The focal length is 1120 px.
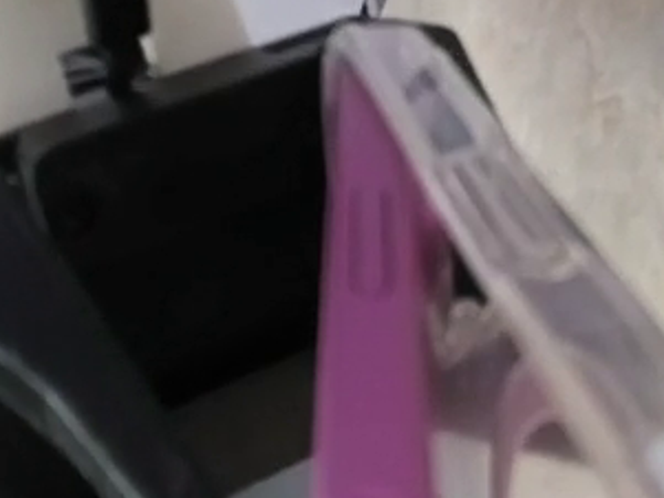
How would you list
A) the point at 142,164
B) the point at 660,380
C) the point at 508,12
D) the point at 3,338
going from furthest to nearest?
the point at 508,12
the point at 142,164
the point at 3,338
the point at 660,380

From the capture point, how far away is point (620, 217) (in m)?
0.33

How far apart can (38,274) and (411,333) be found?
2.63 inches

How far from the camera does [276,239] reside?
0.18 m

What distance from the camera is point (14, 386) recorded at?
0.428 ft

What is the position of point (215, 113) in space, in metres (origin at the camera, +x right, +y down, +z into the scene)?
(-0.018, -0.020, 0.168)

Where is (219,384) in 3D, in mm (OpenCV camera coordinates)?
(-19, 22, 185)

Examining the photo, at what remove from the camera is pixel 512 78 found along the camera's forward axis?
1.451ft

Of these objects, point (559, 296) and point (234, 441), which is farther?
point (234, 441)

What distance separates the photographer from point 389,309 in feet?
0.29

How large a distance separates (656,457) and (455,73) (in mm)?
63

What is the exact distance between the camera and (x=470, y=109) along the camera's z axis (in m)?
0.12

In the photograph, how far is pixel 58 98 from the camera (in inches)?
7.26

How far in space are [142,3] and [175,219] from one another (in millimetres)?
39

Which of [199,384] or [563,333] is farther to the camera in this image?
[199,384]

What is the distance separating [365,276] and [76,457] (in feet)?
0.16

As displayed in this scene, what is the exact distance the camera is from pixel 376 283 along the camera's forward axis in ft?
0.30

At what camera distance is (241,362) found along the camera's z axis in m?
0.19

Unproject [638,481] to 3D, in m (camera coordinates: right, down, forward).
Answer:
(0.021, 0.016, 0.074)

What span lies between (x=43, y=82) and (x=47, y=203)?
0.104 ft

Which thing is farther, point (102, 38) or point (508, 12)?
point (508, 12)

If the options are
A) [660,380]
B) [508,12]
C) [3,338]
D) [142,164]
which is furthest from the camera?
[508,12]

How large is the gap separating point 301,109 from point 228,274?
1.13 inches
